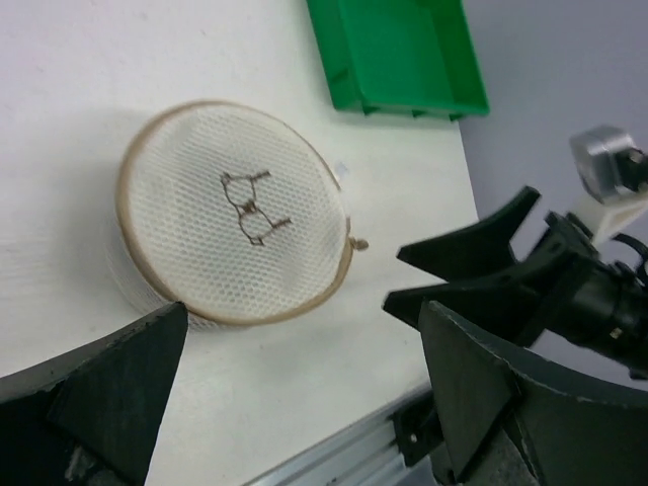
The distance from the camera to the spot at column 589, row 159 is 0.23 m.
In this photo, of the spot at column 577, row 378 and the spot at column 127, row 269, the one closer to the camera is the spot at column 577, row 378.
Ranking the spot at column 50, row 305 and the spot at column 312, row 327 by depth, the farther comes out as the spot at column 312, row 327.
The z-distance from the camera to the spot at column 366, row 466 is 0.45 m.
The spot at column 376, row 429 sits 0.47 m from the camera.
